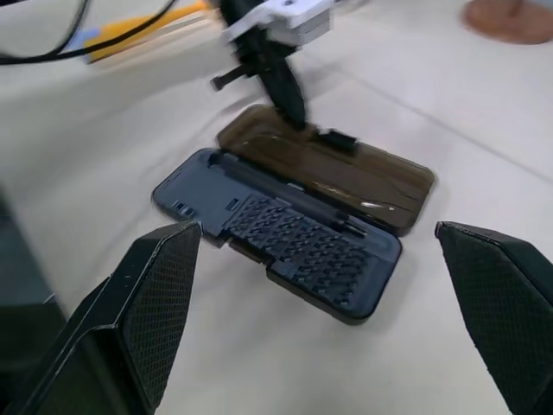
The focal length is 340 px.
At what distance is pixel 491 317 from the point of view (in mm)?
76

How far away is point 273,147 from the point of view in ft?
1.095

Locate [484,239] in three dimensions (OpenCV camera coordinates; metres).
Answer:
(0.050, 0.008, 0.080)

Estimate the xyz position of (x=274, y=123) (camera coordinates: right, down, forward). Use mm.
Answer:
(3, -87, 353)

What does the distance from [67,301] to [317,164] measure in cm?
23.4

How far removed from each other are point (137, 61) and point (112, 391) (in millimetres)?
468

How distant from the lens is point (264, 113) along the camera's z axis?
362mm

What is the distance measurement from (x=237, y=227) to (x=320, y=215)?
0.228ft

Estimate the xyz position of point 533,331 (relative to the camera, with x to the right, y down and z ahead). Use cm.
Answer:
(4.9, 2.3, 6.3)

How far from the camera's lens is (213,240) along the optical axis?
27.8 centimetres

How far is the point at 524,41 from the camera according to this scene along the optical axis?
485 millimetres

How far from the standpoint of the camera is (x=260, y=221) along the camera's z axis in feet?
0.925

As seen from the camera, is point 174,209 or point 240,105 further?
point 240,105

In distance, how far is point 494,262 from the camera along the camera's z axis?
0.075 meters

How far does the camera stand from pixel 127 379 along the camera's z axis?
6.2 cm

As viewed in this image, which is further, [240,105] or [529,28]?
[529,28]

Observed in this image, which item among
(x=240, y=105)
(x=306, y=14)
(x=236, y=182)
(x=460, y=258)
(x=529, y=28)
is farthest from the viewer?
(x=529, y=28)

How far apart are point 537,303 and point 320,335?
18.4 centimetres

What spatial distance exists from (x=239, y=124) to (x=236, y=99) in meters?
0.058

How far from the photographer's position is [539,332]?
0.062 meters

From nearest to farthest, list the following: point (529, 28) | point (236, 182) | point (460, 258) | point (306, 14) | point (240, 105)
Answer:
point (460, 258) < point (306, 14) < point (236, 182) < point (240, 105) < point (529, 28)

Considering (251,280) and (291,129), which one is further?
(291,129)

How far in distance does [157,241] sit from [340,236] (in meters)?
0.210
